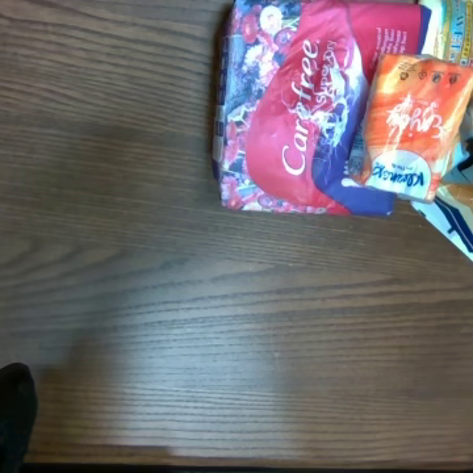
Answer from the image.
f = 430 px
Find the true width of the small orange sachet seen at column 414, row 125. (Unit: cm) Answer in JSON.
Answer:
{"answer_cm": 5.1}
How long is it, the small orange sachet seen at column 414, row 125, in cm? Answer in JSON.
Answer:
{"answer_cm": 7.4}
Work out how far the small orange sachet seen at column 414, row 125 is from the camera's viewpoint. (Unit: cm) Answer in JSON.
Answer:
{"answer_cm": 23.2}
